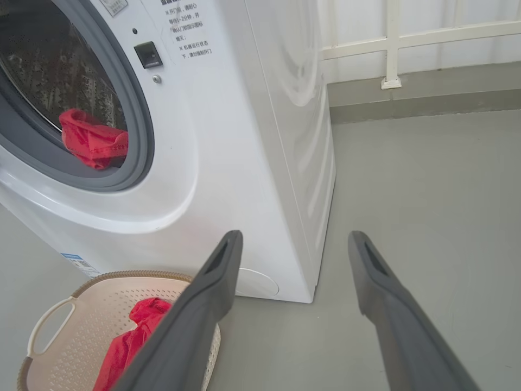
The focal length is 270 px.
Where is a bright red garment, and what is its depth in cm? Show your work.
Location: (95, 142)
Edges: (81, 159), (99, 121)
Apparent span = sqrt((99 - 81)^2 + (159 - 121)^2) = 42 px
Real span ≈ 7.1 cm
Depth = focal length * real span / apparent span = 270 * 7.1 / 42 = 45.6 cm
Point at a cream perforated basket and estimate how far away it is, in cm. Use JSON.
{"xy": [59, 368], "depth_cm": 44.0}
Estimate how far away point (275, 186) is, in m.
0.308
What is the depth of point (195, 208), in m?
0.364
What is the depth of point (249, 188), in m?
0.314
